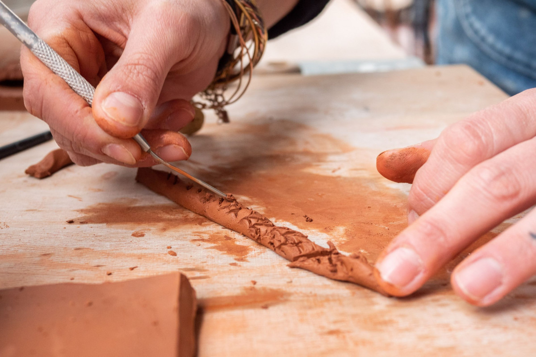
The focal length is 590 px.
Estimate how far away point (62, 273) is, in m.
0.187
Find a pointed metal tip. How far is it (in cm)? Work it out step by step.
Position in the image: (186, 174)
Endpoints: (147, 151), (226, 197)
Size in pixels = sqrt((226 - 147)**2 + (197 - 151)**2) = 91 px
Actual size ~ 3.5 cm
Distance = focal length * actual size / size in pixels = 590 * 3.5 / 91 = 22.7 cm
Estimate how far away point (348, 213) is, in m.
0.216
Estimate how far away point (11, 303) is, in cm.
16.7
